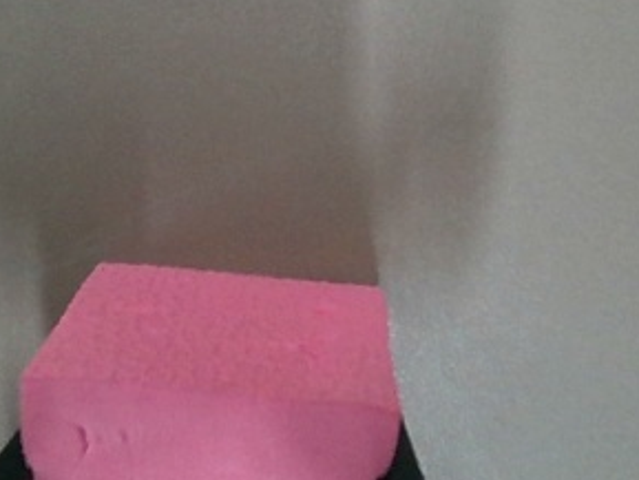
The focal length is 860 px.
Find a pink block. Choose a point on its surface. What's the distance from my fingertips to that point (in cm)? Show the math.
Where the fingertips would meet: at (216, 473), depth ≈ 16.4 cm
Pink block: at (211, 414), depth ≈ 12.7 cm
Ahead = object depth − fingertip depth = 12.7 − 16.4 = -3.7 cm
Right of the fingertips ≈ 0.2 cm
Down from the fingertips ≈ -2.3 cm
Total distance = √(ahead² + right² + down²) = √((-3.7)² + 0.2² + (-2.3)²) = 4.4 cm
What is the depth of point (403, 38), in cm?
17.3
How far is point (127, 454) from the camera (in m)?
0.13
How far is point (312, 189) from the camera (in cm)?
17.8
